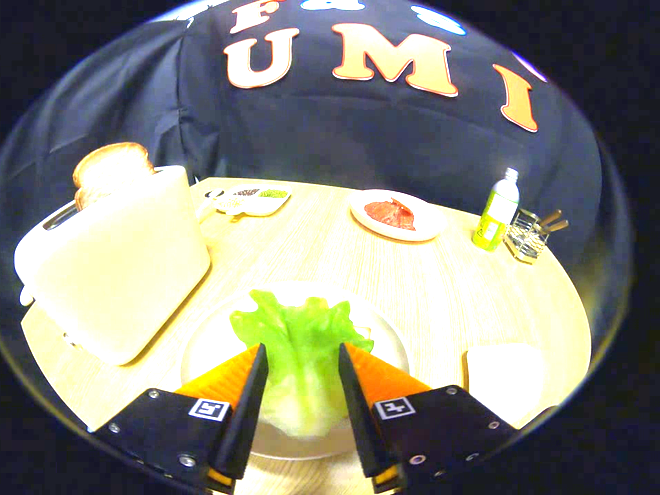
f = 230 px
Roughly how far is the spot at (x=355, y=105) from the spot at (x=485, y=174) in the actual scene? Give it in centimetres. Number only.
46.0
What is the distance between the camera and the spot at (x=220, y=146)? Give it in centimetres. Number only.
79.3
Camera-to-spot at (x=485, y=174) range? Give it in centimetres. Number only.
54.3
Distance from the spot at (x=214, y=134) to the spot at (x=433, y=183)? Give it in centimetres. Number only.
87.7
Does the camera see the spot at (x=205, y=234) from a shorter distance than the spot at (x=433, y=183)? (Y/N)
Y
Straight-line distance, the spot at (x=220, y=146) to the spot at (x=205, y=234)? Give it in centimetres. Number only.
67.1
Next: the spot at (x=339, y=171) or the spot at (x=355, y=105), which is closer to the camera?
spot at (x=355, y=105)
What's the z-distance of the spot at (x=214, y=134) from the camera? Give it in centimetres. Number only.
75.7
